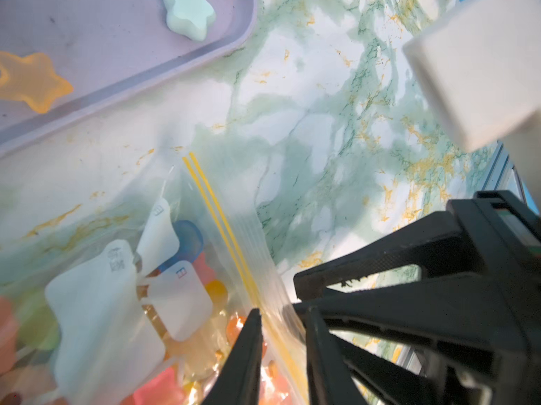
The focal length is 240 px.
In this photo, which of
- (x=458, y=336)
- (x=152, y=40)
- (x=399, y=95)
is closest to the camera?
(x=458, y=336)

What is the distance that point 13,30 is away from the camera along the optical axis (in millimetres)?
89

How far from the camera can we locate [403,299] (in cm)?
8.0

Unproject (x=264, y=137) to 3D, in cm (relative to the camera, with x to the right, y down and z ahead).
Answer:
(-0.3, -3.9, 14.8)

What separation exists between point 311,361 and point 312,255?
100 millimetres

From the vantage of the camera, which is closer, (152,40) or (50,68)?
(50,68)

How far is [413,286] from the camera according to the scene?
8.2 cm

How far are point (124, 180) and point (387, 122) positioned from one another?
0.216 m

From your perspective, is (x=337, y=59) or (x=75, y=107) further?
(x=337, y=59)

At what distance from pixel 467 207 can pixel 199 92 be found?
141 millimetres

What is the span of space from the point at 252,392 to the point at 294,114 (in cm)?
14.1

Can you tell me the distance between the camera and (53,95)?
0.300 feet

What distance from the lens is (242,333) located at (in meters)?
0.084

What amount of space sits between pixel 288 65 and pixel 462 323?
157 mm

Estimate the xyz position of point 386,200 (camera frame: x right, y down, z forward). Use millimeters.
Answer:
(107, -2, 213)

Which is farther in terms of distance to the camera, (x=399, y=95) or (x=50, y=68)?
(x=399, y=95)

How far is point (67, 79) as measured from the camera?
97 mm

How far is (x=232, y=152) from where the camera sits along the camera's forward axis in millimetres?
137

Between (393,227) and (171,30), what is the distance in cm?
22.1

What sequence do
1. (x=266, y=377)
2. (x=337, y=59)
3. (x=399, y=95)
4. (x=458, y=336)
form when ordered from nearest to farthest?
(x=458, y=336), (x=266, y=377), (x=337, y=59), (x=399, y=95)

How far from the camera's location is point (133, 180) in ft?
0.367

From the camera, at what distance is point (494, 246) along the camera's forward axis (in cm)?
8.2

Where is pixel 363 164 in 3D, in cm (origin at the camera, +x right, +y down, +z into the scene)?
(8.0, -3.1, 19.7)
